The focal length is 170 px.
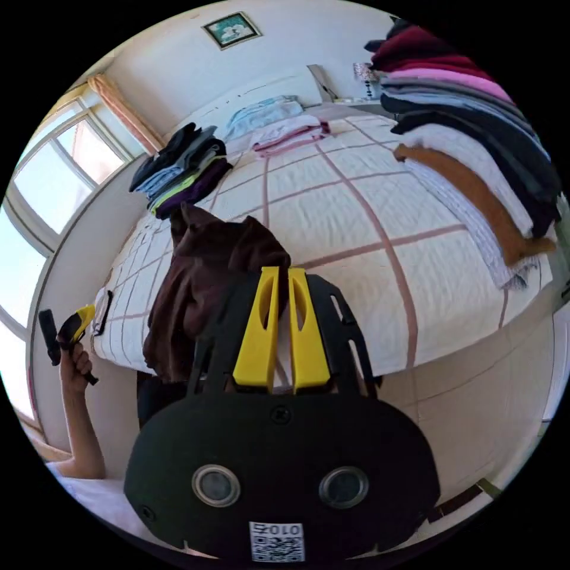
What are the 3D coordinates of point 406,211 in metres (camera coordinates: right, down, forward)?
(0.191, -0.126, 0.205)

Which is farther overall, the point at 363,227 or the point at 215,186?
the point at 215,186

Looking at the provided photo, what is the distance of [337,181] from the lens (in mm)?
293

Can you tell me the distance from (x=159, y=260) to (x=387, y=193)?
2.010 ft

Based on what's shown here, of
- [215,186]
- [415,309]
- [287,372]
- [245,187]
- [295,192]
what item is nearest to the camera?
[415,309]

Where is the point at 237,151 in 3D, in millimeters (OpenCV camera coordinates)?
(-280, -801, 731)

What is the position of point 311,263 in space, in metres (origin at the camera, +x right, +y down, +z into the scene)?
(0.035, -0.039, 0.228)

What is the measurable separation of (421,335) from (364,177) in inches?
12.18

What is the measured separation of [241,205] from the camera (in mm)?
373

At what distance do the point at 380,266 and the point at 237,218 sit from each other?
31.1 centimetres

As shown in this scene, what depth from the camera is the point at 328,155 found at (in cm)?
36.2

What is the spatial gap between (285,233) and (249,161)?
53.6 cm

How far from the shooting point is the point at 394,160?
274 mm

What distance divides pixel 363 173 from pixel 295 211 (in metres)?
0.178

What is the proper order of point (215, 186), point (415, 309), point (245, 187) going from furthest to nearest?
point (215, 186) > point (245, 187) > point (415, 309)

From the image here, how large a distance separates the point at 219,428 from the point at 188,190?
2.394 ft

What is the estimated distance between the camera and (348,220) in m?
0.236

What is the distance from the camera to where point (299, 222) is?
27.1 centimetres

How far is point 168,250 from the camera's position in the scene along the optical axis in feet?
1.411

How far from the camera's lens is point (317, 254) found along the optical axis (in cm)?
23.0

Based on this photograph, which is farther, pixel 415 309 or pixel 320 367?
pixel 415 309

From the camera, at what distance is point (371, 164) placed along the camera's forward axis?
288 mm

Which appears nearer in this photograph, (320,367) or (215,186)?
(320,367)
